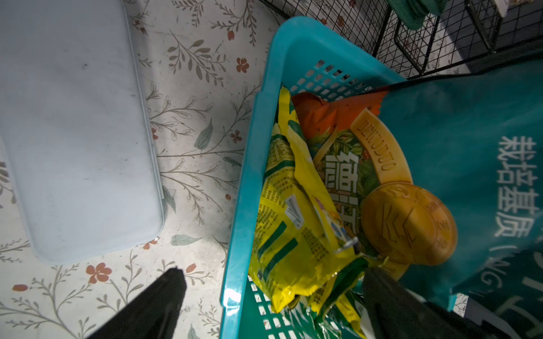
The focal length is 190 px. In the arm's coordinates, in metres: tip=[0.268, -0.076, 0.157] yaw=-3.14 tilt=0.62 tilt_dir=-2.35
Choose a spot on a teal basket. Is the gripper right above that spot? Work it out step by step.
Teal basket: pixel (315, 61)
Spot straight below the gripper: (245, 244)
Error right in the picture ≈ 0.070 m
Error up in the picture ≈ 0.134 m
Picture right, in the arm's axes = (cos(yaw), sin(yaw)) = (cos(-3.14), sin(-3.14)) = (-1.000, -0.002)
Picture up, in the arm's axes = (-sin(yaw), cos(yaw)) = (0.002, -1.000)
Move = error right * picture right + error up * picture up = 0.070 * (-1.000, -0.002) + 0.134 * (0.002, -1.000) = (-0.070, -0.134) m
Target = tip + move = (0.268, -0.076) + (-0.070, -0.134) = (0.198, -0.210) m
Length of the move = sqrt((-0.070)^2 + (-0.134)^2) = 0.151 m
Lined up (within 0.02 m)? 0.151 >= 0.02, so no
